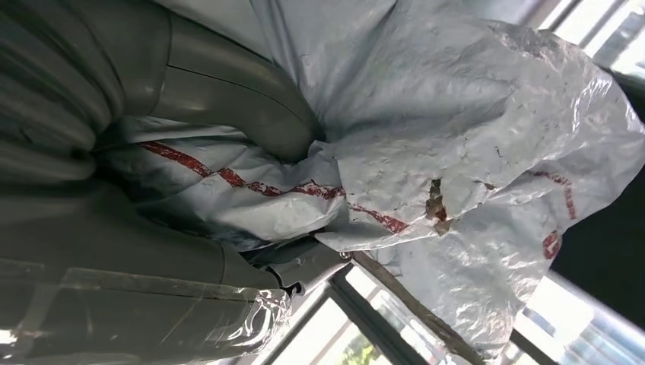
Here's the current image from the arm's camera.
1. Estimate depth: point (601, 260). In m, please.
Maybe 0.207 meters.
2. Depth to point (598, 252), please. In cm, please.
It's roughly 20.9 centimeters from the lens.
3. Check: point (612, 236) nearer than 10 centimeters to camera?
No
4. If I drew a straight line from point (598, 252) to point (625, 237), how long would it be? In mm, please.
About 18 millimeters apart.
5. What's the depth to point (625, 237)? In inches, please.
Close to 8.1 inches.
